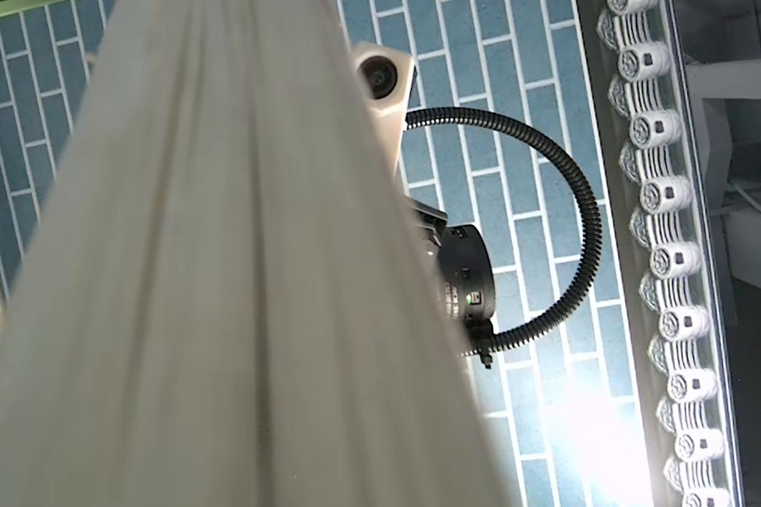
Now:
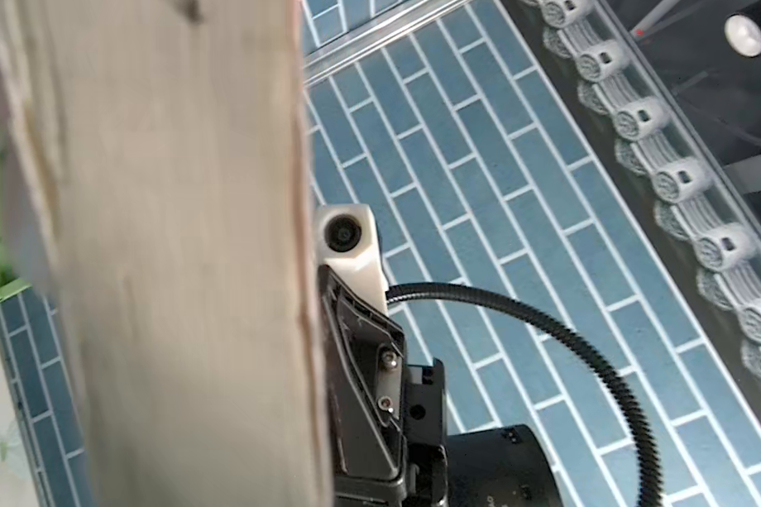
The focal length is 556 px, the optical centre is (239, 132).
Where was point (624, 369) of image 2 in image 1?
[534, 212]
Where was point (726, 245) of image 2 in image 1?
[657, 127]
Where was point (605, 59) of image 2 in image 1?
out of view
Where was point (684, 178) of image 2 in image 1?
[647, 60]
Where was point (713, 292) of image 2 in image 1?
[630, 164]
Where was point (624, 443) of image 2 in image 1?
[513, 268]
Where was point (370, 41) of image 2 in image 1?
out of view
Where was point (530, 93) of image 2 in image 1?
out of view
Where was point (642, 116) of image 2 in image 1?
out of view
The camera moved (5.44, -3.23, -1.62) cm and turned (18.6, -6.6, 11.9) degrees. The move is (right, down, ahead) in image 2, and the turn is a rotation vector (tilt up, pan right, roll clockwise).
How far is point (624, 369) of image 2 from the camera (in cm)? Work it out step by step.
Match in image 1: (534, 212)
Lens distortion: small, but non-square pixels can throw off triangulation
Estimated depth ≈ 64.0 cm
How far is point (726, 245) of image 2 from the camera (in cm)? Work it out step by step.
Match in image 1: (657, 127)
Lens distortion: small, but non-square pixels can throw off triangulation
Estimated depth ≈ 63.0 cm
